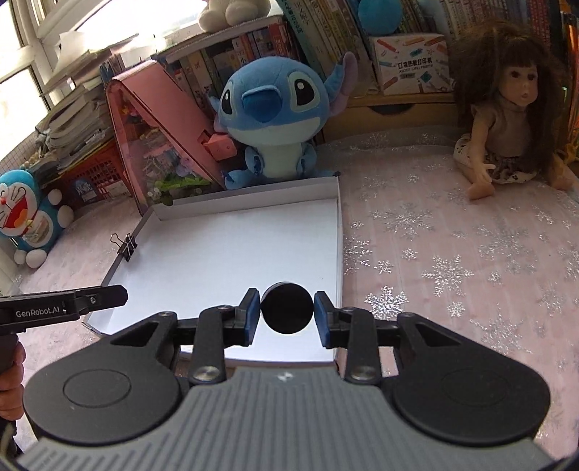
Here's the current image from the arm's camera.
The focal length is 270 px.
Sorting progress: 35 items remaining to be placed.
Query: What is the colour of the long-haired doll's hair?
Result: Dark brown
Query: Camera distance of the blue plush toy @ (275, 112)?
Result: 29.3 cm
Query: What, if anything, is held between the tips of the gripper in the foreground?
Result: A round black object
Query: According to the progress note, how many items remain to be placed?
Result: There are 35 items remaining to be placed.
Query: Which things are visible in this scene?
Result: The scene shows a shallow white tray, a round black object, plush toys, a long-haired doll, books and black gripper parts.
